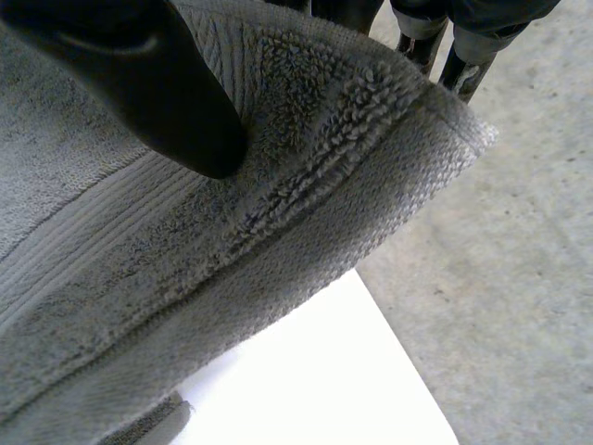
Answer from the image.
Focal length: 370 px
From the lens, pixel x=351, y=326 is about 0.54 m away.
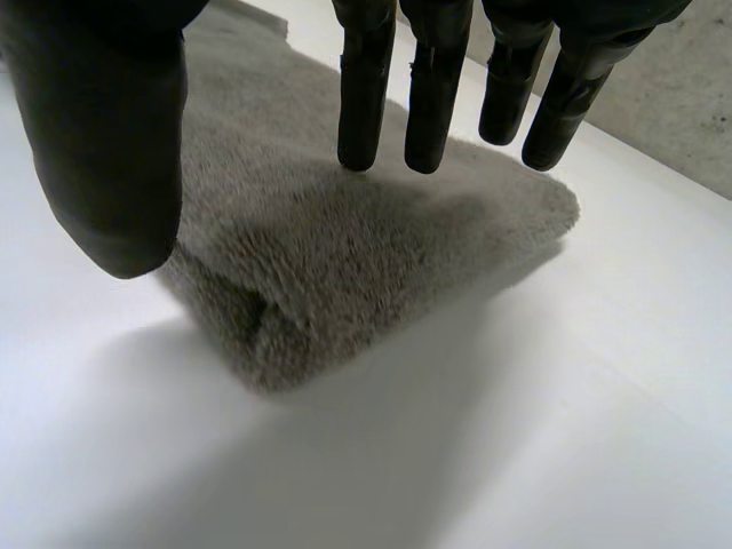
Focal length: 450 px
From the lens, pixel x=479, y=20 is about 0.74 m away.
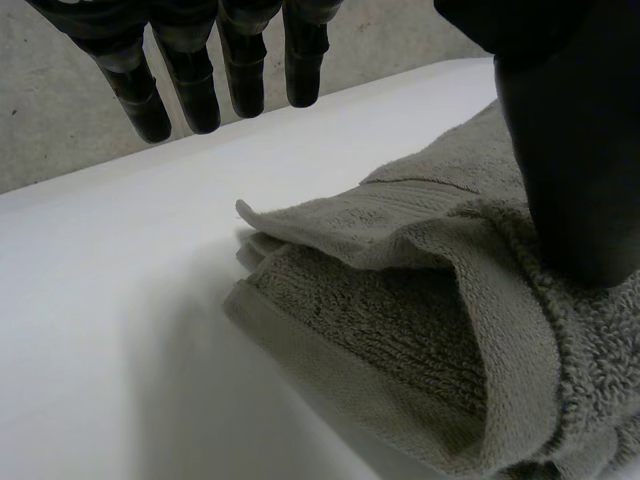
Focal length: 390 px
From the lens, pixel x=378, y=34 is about 0.81 m away.
